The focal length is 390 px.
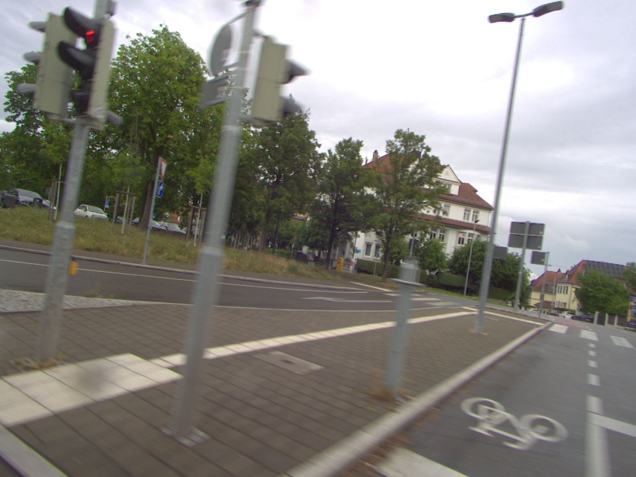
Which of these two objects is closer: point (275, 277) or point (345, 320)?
point (345, 320)

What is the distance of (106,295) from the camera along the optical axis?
778 centimetres

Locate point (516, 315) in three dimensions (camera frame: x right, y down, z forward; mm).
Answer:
(8979, 3365, 17483)

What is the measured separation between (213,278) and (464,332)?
8.16 metres

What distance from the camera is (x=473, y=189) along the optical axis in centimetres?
5478

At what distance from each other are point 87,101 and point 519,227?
20832mm

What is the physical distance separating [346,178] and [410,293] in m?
22.5

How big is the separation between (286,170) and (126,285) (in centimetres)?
1158

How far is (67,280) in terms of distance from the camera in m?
3.83

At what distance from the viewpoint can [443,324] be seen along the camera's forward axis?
10281mm

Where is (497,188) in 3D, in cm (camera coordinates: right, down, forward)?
(456, -122, 997)

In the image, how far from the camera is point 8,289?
7.09 meters

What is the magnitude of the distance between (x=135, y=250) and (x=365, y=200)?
1336 centimetres

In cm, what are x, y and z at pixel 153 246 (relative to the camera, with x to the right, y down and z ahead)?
(-688, 33, 1655)

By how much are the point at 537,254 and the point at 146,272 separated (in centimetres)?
1700

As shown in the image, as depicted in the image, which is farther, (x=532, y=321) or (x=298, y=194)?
(x=298, y=194)

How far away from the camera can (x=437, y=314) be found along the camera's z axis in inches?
482

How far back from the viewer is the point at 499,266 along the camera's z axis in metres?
44.4

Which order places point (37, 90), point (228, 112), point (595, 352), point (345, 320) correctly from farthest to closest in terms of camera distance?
point (595, 352) > point (345, 320) > point (37, 90) > point (228, 112)

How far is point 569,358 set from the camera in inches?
338

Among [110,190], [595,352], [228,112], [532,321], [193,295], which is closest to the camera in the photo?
[228,112]

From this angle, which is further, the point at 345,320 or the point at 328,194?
the point at 328,194

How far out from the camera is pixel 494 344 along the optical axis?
8.46 m
